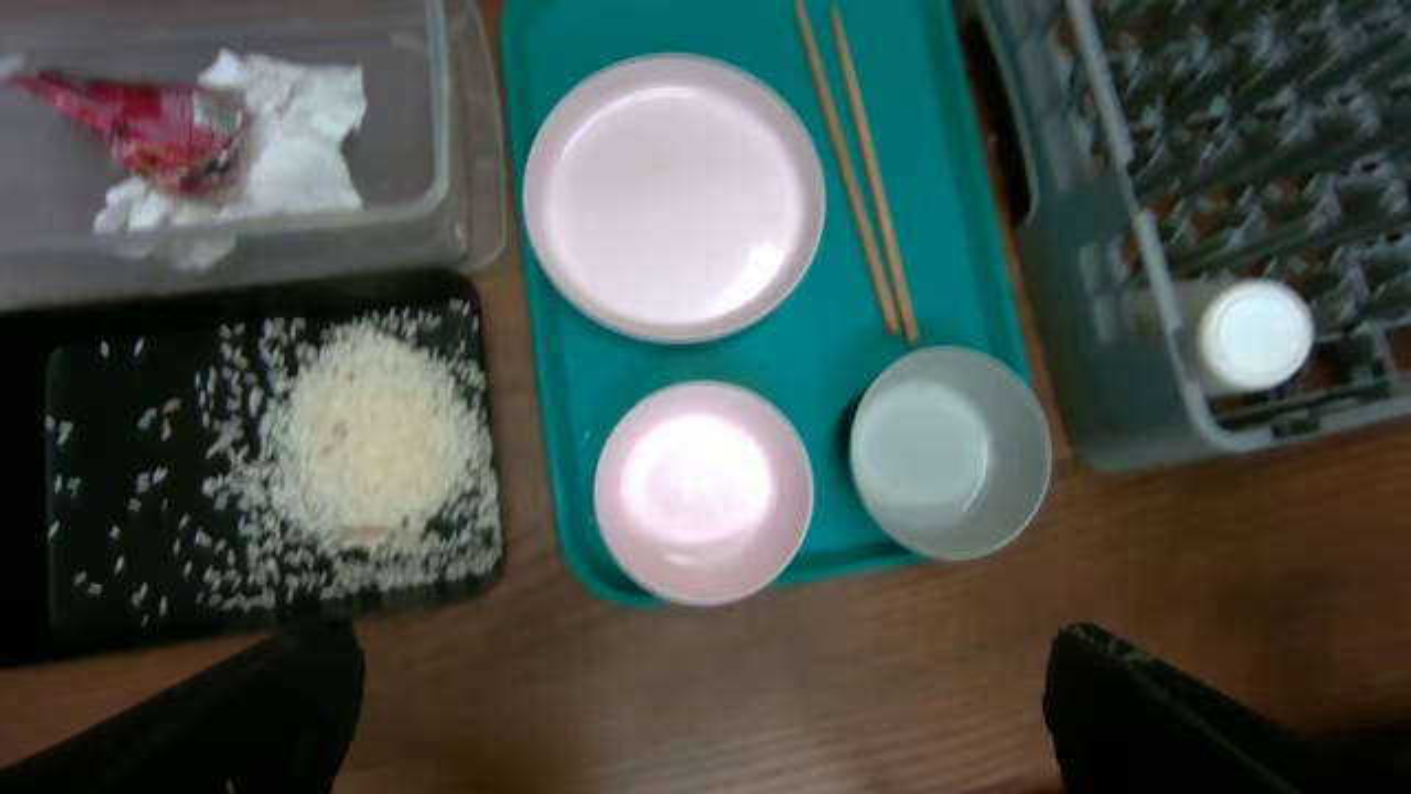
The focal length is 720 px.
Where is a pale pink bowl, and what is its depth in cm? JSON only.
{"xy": [702, 488], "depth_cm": 43.4}
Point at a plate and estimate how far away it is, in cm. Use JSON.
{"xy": [673, 173], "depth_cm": 46.1}
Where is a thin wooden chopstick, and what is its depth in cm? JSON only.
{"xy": [874, 267], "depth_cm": 46.5}
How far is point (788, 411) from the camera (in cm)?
45.1
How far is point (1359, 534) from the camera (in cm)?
47.9
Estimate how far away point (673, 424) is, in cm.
42.0
